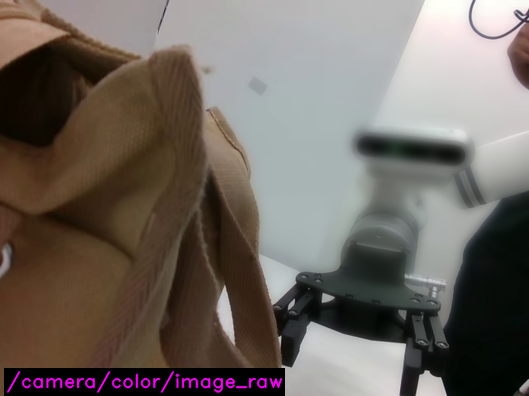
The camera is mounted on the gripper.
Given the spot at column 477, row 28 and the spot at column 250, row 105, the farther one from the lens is the spot at column 477, row 28.
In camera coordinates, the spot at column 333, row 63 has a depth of 0.78 meters.
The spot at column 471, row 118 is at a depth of 1.77 meters.
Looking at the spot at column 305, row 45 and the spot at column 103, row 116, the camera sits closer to the spot at column 103, row 116.
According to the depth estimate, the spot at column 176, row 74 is 0.11 meters from the camera.
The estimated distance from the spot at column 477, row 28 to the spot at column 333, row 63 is 1.18 meters.
